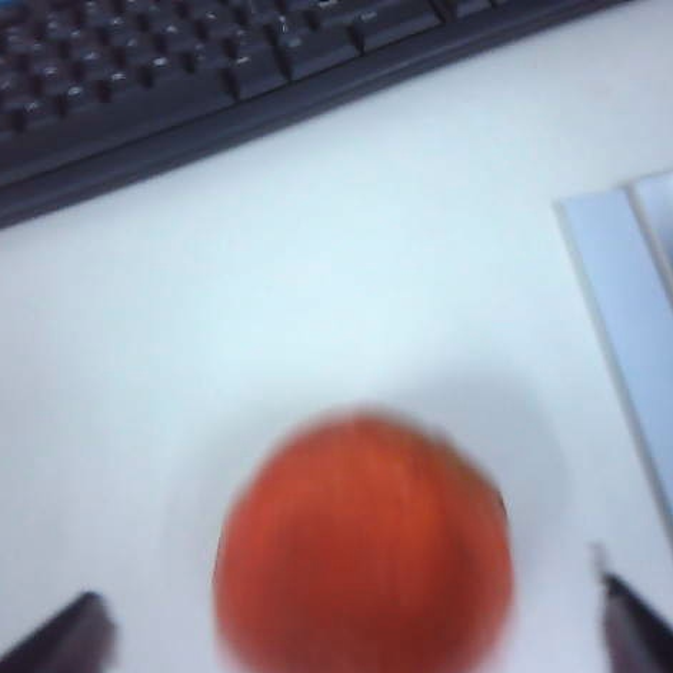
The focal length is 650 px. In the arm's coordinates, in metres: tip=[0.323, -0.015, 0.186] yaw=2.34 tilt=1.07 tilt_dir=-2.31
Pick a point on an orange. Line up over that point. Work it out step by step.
Orange: at (365, 543)
Going straight down, the gripper lands at: (389, 649)
Gap right in the image ≈ -0.006 m
Gap up in the image ≈ 0.020 m
Image right, in the arm's axes = (cos(yaw), sin(yaw)) = (cos(2.34), sin(2.34)) = (-0.696, 0.718)
Image up, in the arm's axes = (-sin(yaw), cos(yaw)) = (-0.718, -0.696)
Move = gap right × image right + gap up × image up = -0.006 × (-0.696, 0.718) + 0.020 × (-0.718, -0.696) = (-0.010, -0.018) m
New position = tip + move = (0.323, -0.015) + (-0.010, -0.018) = (0.313, -0.033) m
Length of the move = √((-0.010)² + (-0.018)²) = 0.021 m
Already lined up (within 0.02 m)? 0.021 ≥ 0.02, so no
